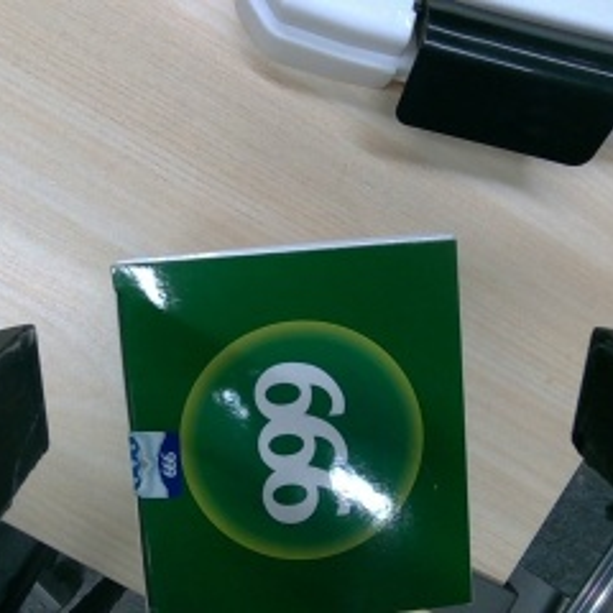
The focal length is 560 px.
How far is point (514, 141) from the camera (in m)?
0.175
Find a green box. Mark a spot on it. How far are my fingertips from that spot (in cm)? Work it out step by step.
Where the fingertips would meet: pixel (303, 349), depth ≈ 11.2 cm
Green box: pixel (292, 340), depth ≈ 12.1 cm
Ahead = object depth - fingertip depth = 12.1 - 11.2 = 0.9 cm
Right of the fingertips ≈ -0.2 cm
Down from the fingertips ≈ -0.1 cm
Total distance = √(ahead² + right² + down²) = √(0.9² + (-0.2)² + (-0.1)²) = 0.9 cm
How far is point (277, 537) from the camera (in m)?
0.125
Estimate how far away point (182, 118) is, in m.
0.190
